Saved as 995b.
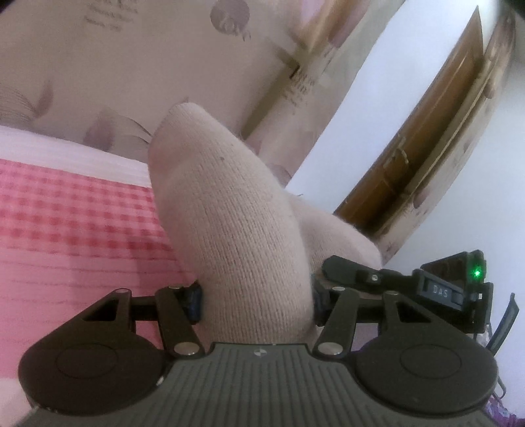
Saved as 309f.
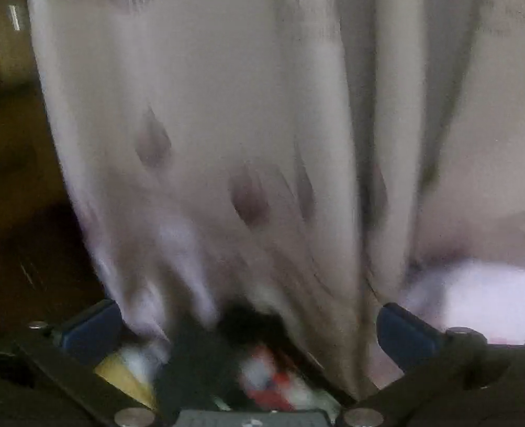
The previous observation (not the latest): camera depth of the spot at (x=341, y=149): 28.2 in.
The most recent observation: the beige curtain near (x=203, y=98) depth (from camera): 17.7 in.
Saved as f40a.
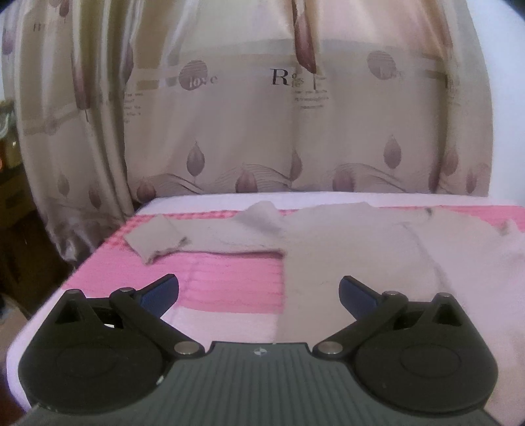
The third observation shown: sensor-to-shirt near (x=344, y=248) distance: 13.9 in.
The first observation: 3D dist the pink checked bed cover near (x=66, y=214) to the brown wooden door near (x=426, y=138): 49.8 in.
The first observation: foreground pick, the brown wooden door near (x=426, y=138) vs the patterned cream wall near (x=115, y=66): The patterned cream wall.
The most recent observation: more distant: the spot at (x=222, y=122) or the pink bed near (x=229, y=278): The spot at (x=222, y=122).
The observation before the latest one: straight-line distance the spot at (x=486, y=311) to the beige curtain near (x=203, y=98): 14.9 in.
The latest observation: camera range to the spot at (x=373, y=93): 19.1 in.
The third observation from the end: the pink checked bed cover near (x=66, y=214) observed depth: 8.3 in.
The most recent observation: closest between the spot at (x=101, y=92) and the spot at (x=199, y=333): The spot at (x=199, y=333).
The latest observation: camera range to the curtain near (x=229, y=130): 22.7 in.
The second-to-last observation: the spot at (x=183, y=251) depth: 21.8 in.
